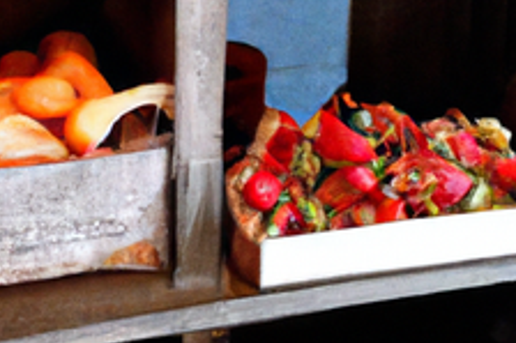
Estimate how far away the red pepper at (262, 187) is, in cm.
154.5
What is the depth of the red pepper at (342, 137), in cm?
159.4
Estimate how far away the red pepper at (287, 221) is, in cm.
153.7
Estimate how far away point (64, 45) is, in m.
1.660
